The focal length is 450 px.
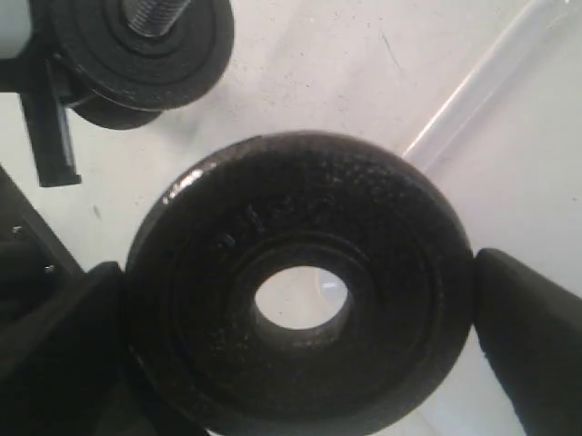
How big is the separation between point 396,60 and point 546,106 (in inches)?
4.16

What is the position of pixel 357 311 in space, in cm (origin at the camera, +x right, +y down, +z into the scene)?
(1.6, 2.6, 10.3)

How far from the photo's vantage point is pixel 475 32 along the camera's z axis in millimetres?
308

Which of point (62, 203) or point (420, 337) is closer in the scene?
point (420, 337)

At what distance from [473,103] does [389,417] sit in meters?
0.25

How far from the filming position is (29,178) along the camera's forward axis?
54.7 centimetres

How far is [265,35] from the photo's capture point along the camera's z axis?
393 mm

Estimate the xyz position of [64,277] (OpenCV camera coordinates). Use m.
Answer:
(-0.244, 0.087, 0.488)

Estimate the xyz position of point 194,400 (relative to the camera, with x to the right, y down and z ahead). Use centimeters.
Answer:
(-2.2, 4.7, 10.3)

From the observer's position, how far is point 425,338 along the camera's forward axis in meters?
0.10

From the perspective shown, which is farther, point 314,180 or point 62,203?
point 62,203

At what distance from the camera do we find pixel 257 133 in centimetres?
39.0

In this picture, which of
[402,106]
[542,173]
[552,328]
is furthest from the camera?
[402,106]

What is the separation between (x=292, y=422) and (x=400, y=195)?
58 millimetres

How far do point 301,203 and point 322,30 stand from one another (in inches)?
11.91

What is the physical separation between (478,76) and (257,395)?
0.27 metres

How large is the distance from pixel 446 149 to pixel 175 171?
9.97 inches

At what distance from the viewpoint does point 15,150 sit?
563 mm

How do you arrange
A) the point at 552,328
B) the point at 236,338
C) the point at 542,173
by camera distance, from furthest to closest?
the point at 542,173
the point at 236,338
the point at 552,328

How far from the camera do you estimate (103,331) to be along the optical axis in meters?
0.10

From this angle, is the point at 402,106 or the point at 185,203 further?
the point at 402,106

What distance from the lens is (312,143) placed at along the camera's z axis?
9.6 centimetres

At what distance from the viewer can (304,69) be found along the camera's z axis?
372mm
